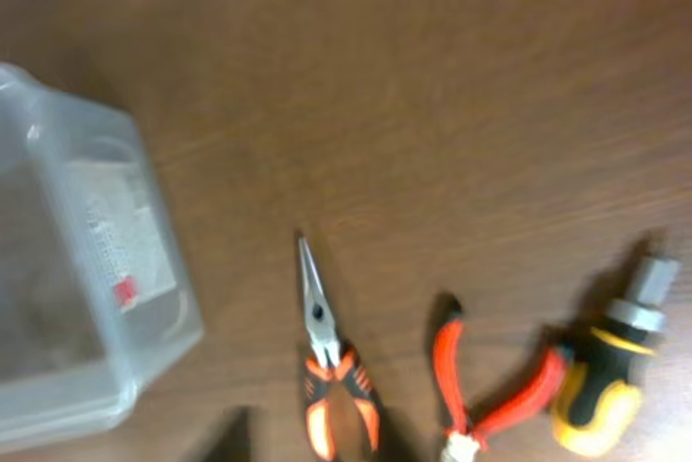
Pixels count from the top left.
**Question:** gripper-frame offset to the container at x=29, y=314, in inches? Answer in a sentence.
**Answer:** Using the gripper's own axes, the move from the fingertips to the container at x=29, y=314 is 8.9 inches to the left, 4.8 inches down and 9.6 inches forward.

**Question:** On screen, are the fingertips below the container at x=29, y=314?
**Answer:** Yes.

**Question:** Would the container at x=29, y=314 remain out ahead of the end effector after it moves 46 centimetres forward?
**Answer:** no

